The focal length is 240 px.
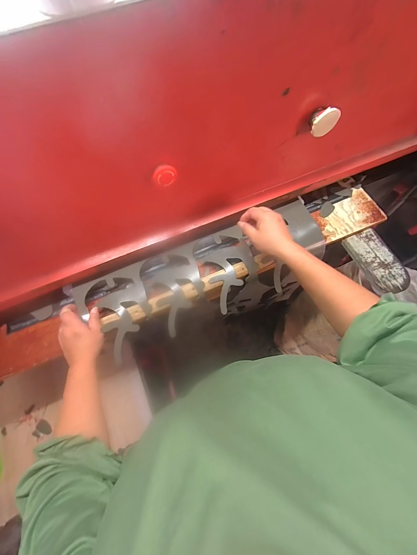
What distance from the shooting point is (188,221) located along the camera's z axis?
0.55 metres

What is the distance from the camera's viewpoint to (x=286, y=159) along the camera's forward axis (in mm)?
496

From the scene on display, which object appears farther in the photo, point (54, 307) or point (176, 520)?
point (54, 307)

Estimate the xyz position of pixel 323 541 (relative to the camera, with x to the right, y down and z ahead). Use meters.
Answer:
(0.069, 0.158, 0.146)

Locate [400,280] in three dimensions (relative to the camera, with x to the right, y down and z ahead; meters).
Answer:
(0.446, 0.007, 0.567)

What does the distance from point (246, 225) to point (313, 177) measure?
0.23 meters

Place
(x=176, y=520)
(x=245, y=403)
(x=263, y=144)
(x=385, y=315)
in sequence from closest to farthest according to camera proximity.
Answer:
(x=176, y=520)
(x=245, y=403)
(x=385, y=315)
(x=263, y=144)

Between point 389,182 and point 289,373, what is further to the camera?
point 389,182

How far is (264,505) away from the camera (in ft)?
0.58

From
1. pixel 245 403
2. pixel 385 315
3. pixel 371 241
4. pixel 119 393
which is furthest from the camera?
pixel 119 393

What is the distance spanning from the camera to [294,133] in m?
0.45

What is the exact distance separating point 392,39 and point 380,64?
31 mm

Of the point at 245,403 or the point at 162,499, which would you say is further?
the point at 245,403

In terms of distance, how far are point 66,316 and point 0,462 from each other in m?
0.55

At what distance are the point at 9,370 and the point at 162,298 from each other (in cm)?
34.5

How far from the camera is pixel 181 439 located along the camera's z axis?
0.841ft

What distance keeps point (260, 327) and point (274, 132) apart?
1135 mm

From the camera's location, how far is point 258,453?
0.694ft

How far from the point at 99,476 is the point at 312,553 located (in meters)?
0.27

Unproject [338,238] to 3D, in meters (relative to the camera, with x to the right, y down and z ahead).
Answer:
(0.318, -0.097, 0.599)

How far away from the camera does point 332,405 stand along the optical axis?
0.778ft

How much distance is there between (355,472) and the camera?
18.0 centimetres

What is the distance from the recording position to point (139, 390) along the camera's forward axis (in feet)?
2.44
